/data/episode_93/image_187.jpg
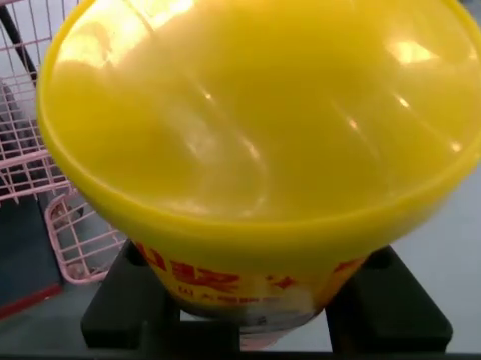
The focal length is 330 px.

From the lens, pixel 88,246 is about ninety-seven centimetres away.
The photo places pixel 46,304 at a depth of ninety-three centimetres.
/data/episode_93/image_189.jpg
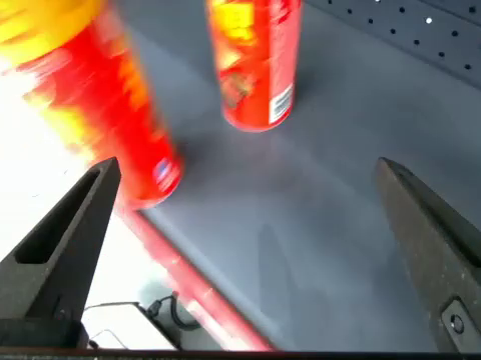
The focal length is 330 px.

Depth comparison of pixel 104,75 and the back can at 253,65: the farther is the back can at 253,65.
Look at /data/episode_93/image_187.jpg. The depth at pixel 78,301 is ninety-six centimetres.
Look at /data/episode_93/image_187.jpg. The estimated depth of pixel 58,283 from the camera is eighty-nine centimetres.
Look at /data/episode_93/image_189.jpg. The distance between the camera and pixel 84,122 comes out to sixteen centimetres.
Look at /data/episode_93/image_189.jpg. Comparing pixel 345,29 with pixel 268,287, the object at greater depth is pixel 345,29.
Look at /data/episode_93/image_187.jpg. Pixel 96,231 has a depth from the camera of one hundred centimetres.
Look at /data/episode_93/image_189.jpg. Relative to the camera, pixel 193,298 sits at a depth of twenty-six centimetres.
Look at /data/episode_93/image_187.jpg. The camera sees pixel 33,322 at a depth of ninety centimetres.
